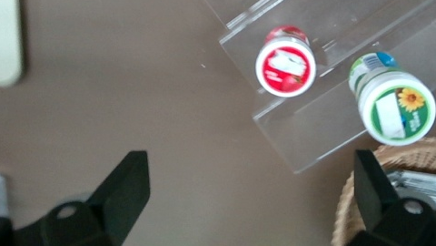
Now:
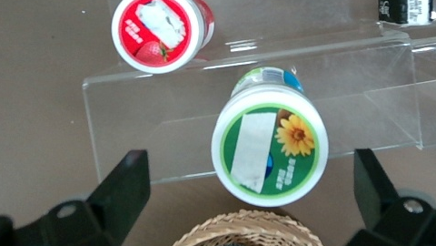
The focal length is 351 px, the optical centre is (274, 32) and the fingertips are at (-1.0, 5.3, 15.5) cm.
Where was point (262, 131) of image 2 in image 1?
[391, 105]
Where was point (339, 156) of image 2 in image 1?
out of view
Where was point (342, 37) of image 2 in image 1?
[402, 6]
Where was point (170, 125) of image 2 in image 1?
[318, 118]
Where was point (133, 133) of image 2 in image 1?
[298, 133]
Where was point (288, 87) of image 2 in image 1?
[391, 72]
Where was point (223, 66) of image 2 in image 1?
[332, 68]
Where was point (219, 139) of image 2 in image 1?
[368, 121]
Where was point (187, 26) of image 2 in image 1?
[304, 58]
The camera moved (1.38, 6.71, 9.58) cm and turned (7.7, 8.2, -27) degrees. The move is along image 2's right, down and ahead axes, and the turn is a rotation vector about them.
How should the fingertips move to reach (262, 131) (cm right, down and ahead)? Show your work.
Match in image 1: (391, 105)
Lens distortion: small
With the camera's turn undone = (391, 105) rotated by (-7.7, -8.2, 27) degrees = (286, 187)
Parallax in y = 187 - 131 = 56 px
Pixels from centre = 187 - 32 = 155 px
Depth = (focal length * move down - pixels from centre * move ahead) / parallax = (351 * 6.71 - 155 * 9.58) / 56 = (2355.21 - 1484.9) / 56 = 870.31 / 56 = 15.5 cm
Right of the camera = (x - centre x) * depth / focal length = (262 - 274) * 15.5 / 351 = -0.5 cm
Down from the camera = (y - centre y) * depth / focal length = (131 - 32) * 15.5 / 351 = 4.4 cm
Offset = (right, down, depth) - fingertips = (-0.5, 4.4, 15.5) - (-1.0, 5.3, 15.5) = (0.5, -0.9, 0.0) cm
Between the fingers? yes
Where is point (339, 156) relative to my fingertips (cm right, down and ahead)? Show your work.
Match in image 1: out of view, so can't triangulate
Depth ≈ 24.9 cm
Right of the camera = (x - centre x) * depth / focal length = (339 - 274) * 24.9 / 351 = 4.6 cm
Down from the camera = (y - centre y) * depth / focal length = (156 - 32) * 24.9 / 351 = 8.8 cm
Offset = (right, down, depth) - fingertips = (4.6, 8.8, 24.9) - (-1.0, 5.3, 15.5) = (5.6, 3.5, 9.4) cm
Between the fingers? no
